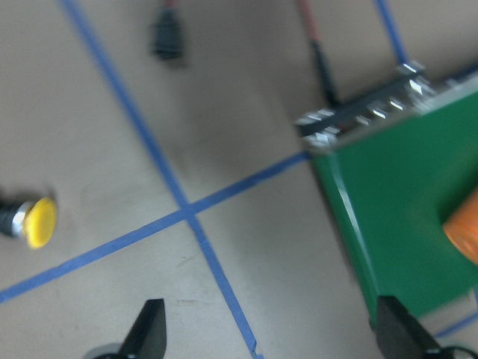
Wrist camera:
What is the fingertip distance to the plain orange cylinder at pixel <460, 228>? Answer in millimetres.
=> 191 millimetres.
